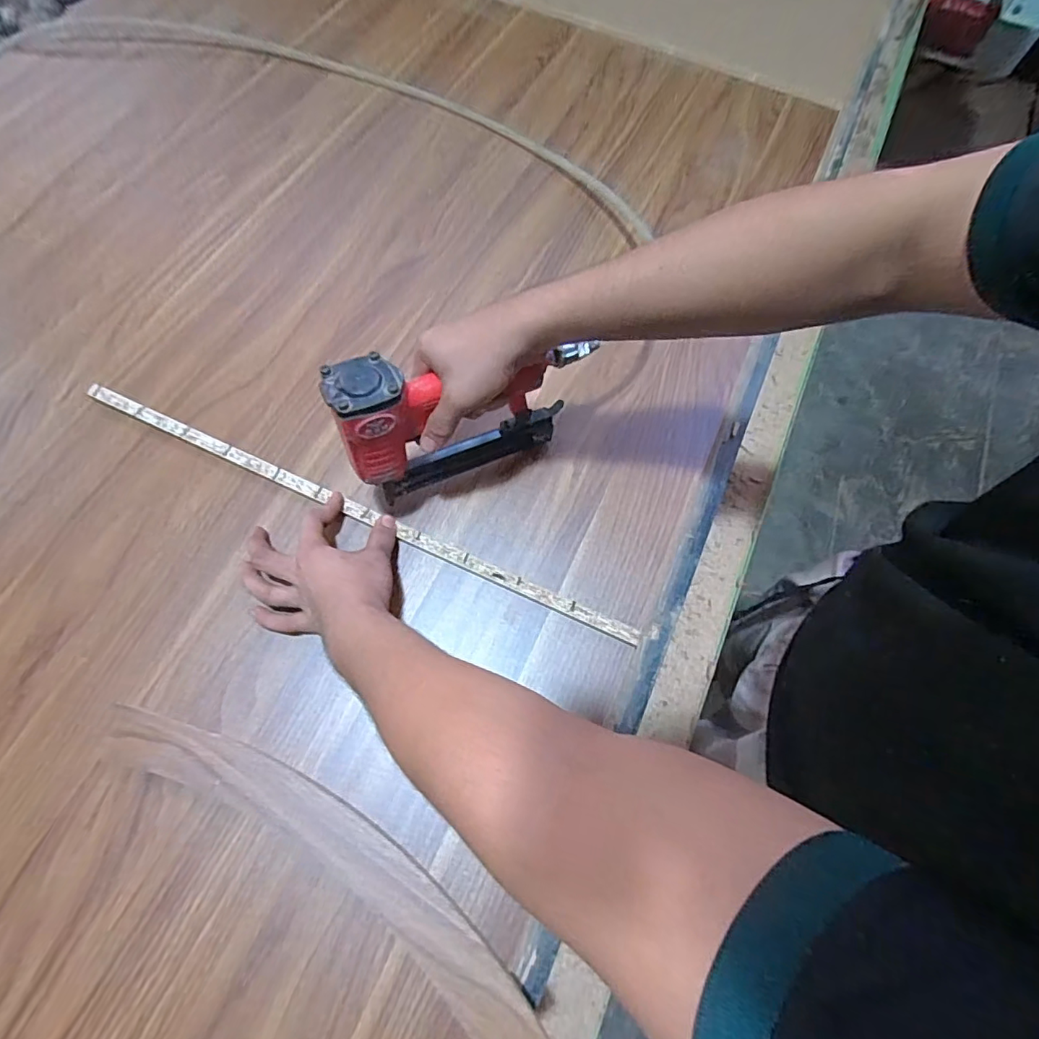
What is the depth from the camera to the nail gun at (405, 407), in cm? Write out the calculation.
Opposite edges: (334, 421), (599, 343)
True span across the line of sight ≈ 26.4 cm
Span in the image = √((599 - 334)² + (421 - 343)²) = 276 px
Focal length ≈ 530 px
Distance from the camera = focal length · true span / span in the image = 530 · 26.4 / 276 = 50.7 cm
